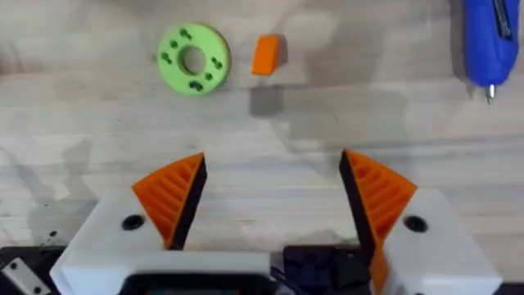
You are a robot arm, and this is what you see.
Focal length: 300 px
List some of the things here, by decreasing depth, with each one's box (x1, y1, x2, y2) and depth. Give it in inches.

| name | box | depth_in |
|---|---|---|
| green ring | [157, 23, 231, 95] | 14.5 |
| blue screwdriver | [463, 0, 520, 105] | 12.2 |
| orange block | [252, 35, 279, 75] | 12.1 |

